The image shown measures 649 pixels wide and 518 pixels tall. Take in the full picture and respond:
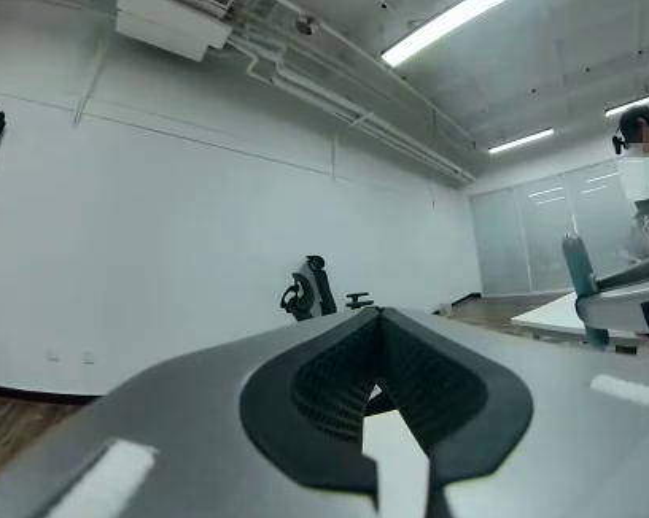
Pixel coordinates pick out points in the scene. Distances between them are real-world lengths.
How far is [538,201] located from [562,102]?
398.2 centimetres

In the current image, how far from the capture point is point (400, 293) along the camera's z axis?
6.67m

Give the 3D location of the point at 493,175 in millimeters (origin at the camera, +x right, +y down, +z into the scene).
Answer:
(7143, -3336, 8132)

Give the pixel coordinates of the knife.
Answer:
[571, 264]

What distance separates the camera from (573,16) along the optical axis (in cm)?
175.7

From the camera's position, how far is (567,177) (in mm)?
5694

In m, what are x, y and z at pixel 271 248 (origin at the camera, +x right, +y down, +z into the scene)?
(-1.009, -0.179, 4.673)

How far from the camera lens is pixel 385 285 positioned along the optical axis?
20.941 feet

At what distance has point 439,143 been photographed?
789.8 cm

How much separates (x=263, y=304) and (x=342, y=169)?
3.63m

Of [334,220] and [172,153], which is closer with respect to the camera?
[172,153]

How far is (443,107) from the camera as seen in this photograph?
6.35m

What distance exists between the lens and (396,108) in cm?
650.4

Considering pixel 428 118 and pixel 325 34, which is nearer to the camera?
pixel 325 34

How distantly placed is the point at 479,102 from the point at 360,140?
455.8cm

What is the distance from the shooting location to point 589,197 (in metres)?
5.17

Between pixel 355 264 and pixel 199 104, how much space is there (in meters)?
4.74
